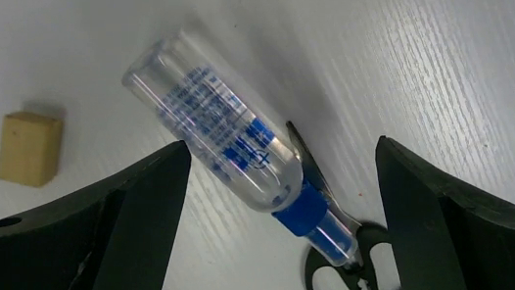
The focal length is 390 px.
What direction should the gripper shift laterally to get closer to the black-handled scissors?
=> right
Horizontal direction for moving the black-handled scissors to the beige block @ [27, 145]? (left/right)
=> left
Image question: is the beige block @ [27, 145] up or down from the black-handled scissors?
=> up
